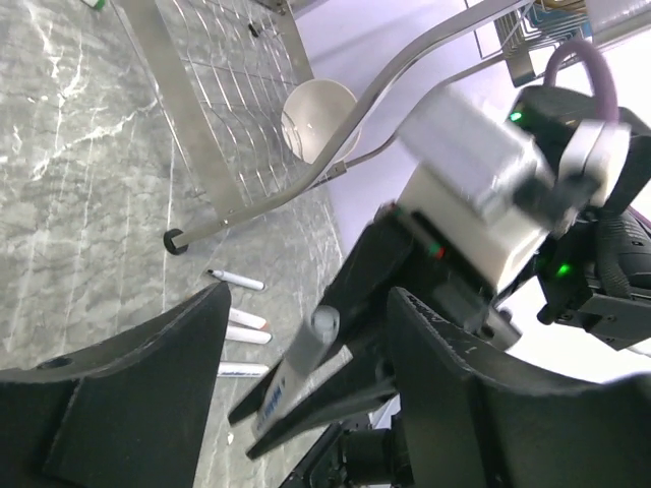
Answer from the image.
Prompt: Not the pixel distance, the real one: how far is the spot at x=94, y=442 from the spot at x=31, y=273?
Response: 22.6 centimeters.

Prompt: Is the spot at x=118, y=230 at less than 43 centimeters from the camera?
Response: Yes.

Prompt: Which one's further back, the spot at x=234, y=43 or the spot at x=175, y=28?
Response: The spot at x=234, y=43.

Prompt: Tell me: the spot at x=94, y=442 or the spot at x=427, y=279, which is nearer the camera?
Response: The spot at x=94, y=442.

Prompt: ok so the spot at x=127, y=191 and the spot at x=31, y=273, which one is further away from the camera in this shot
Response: The spot at x=127, y=191.

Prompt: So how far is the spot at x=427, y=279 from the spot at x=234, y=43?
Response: 54.3 centimeters.

